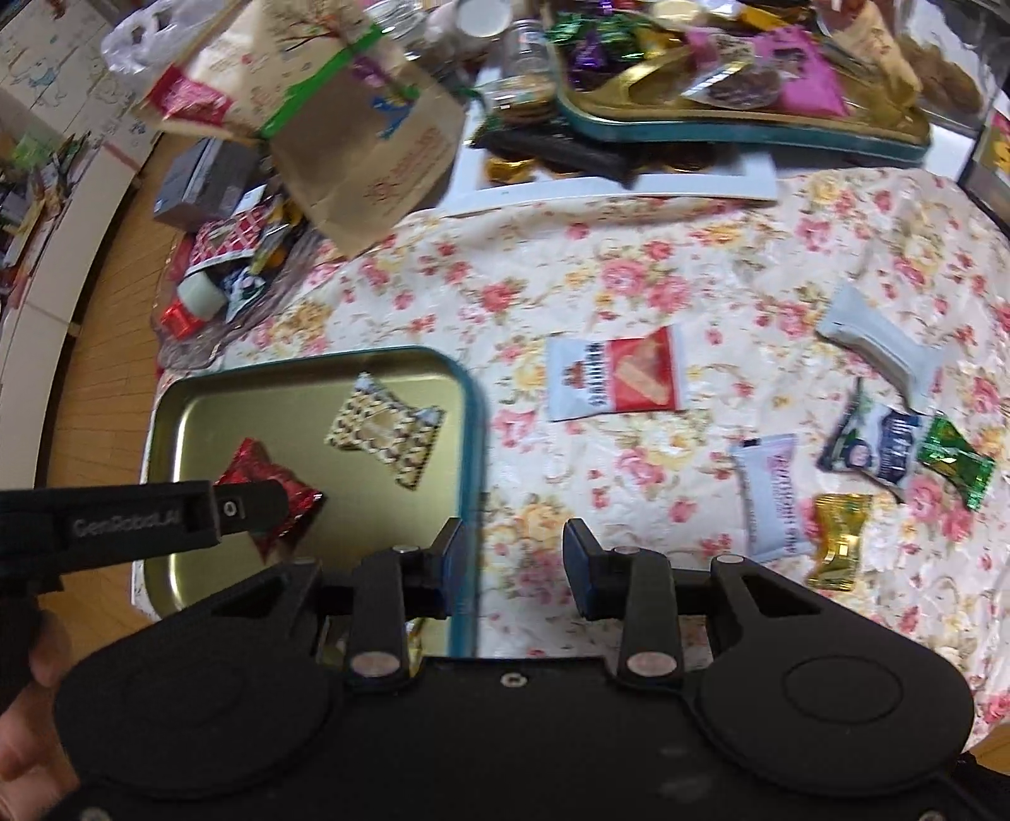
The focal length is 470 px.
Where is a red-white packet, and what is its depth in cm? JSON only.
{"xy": [612, 379], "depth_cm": 25.2}
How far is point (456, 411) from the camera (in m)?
0.283
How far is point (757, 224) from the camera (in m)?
0.256
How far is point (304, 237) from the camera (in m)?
0.332
